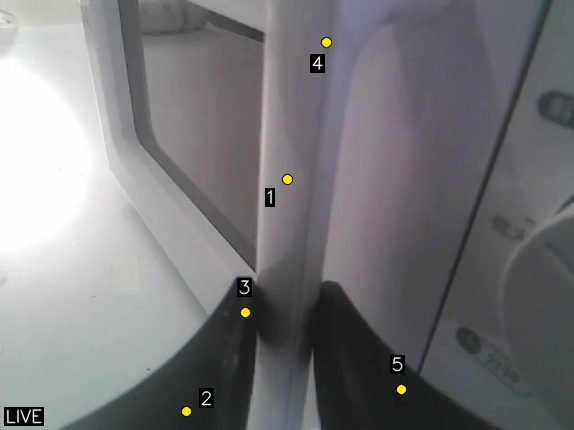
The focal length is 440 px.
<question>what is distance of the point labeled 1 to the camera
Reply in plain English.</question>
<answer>Measured from the camera, the point labeled 1 is 96 mm away.</answer>
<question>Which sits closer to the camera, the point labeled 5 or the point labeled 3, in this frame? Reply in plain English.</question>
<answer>Weighing the point labeled 5 against the point labeled 3 for camera distance, the nearer is the point labeled 5.</answer>
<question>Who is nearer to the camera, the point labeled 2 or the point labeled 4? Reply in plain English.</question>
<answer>The nearer to the camera, of the point labeled 2 and the point labeled 4, is the point labeled 2.</answer>
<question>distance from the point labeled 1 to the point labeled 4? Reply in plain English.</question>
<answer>As the crow flies, the point labeled 1 to the point labeled 4 is 29 mm.</answer>
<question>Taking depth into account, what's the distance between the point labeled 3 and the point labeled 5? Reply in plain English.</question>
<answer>The segment joining the point labeled 3 and the point labeled 5 has a length of 37 mm.</answer>
